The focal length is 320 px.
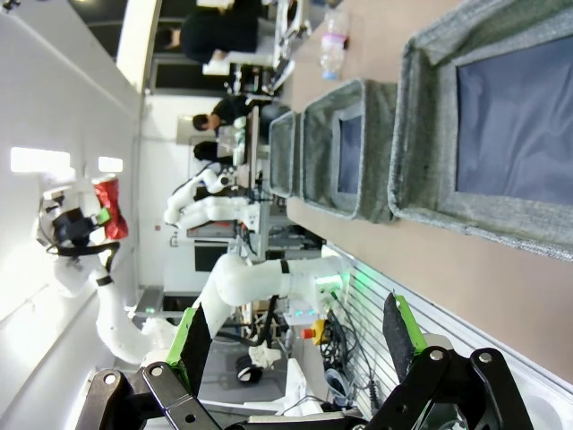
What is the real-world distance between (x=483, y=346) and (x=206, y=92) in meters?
6.368

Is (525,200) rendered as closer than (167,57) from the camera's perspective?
Yes

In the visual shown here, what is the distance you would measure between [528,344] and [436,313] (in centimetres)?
33.5

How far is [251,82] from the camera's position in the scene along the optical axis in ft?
16.853

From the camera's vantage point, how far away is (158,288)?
5.676 m

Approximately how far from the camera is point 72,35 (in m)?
2.557

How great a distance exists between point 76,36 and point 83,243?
3.511 m

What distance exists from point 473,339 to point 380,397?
390 mm

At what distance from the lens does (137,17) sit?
4581 millimetres

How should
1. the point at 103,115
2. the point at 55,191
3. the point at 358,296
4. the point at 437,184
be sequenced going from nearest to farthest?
1. the point at 437,184
2. the point at 55,191
3. the point at 358,296
4. the point at 103,115

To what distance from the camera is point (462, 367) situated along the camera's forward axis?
90mm

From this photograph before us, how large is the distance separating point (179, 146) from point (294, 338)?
157.97 inches

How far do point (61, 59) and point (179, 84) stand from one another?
11.474 ft

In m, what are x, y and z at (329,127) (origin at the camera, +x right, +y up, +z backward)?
(0.099, 0.216, -0.719)

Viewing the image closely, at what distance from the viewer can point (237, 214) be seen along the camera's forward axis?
8.683 feet

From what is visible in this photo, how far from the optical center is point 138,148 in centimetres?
561.1

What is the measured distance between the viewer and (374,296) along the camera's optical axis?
0.822m

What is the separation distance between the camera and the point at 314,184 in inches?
28.74

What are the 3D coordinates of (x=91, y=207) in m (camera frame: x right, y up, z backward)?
(-2.345, 0.187, -3.491)

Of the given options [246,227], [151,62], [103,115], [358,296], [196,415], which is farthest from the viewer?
[151,62]

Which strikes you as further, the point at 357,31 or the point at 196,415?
the point at 357,31

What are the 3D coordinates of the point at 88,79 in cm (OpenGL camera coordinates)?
(-240.2, 174.7, -320.6)

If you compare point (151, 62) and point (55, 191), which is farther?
point (151, 62)
